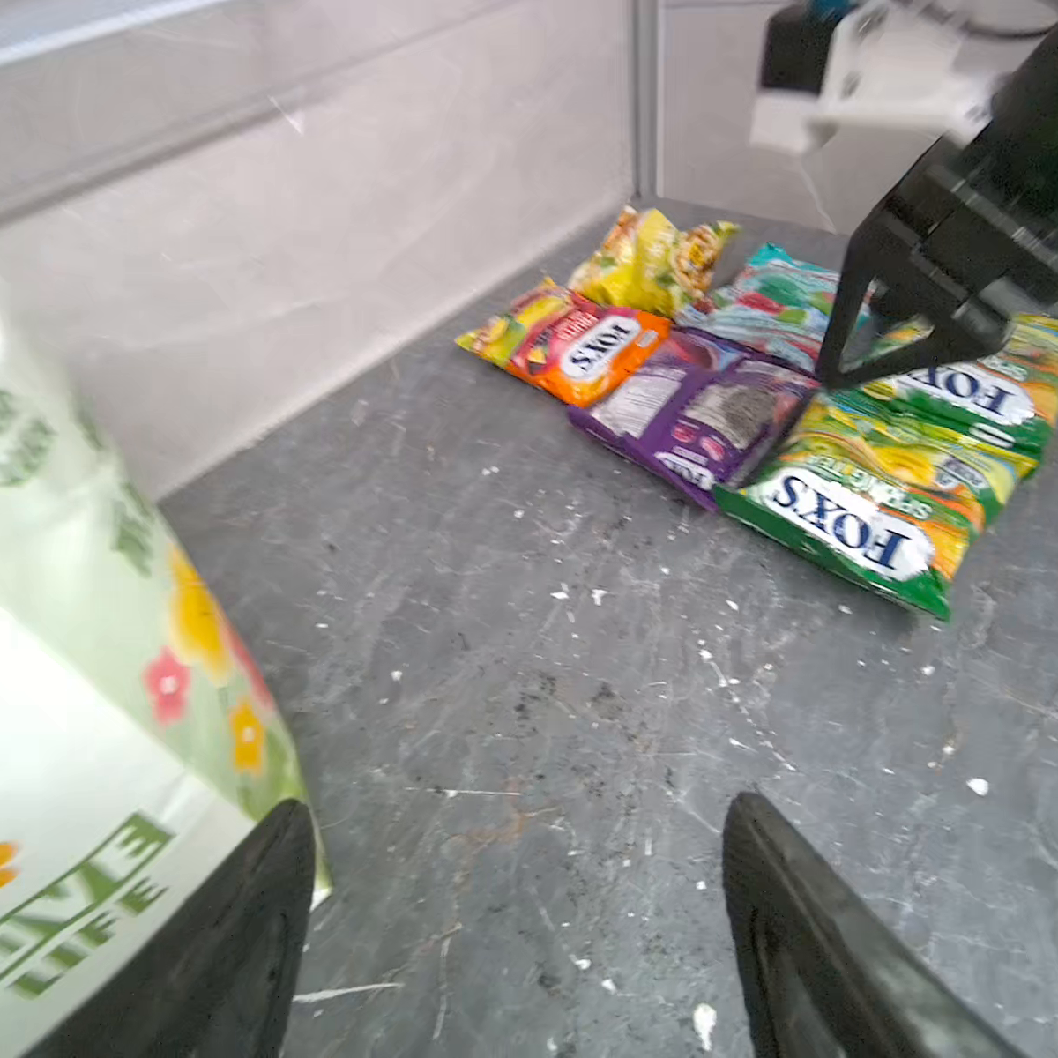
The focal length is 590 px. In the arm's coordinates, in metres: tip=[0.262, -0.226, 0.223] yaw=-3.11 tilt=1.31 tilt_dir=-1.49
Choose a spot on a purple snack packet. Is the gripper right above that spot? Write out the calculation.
Purple snack packet: pixel (704, 409)
Spot straight below the gripper: (616, 1055)
Error right in the picture ~ 0.107 m
Error up in the picture ~ 0.322 m
Picture right, in the arm's axes = (cos(yaw), sin(yaw)) = (cos(-3.11), sin(-3.11)) = (-1.000, -0.032)
Picture up, in the arm's axes = (-sin(yaw), cos(yaw)) = (0.032, -1.000)
Move = error right * picture right + error up * picture up = 0.107 * (-1.000, -0.032) + 0.322 * (0.032, -1.000) = (-0.097, -0.325) m
Target = tip + move = (0.262, -0.226) + (-0.097, -0.325) = (0.165, -0.551) m
Length of the move = sqrt((-0.097)**2 + (-0.325)**2) = 0.339 m
Lined up (within 0.02 m)? 0.339 >= 0.02, so no
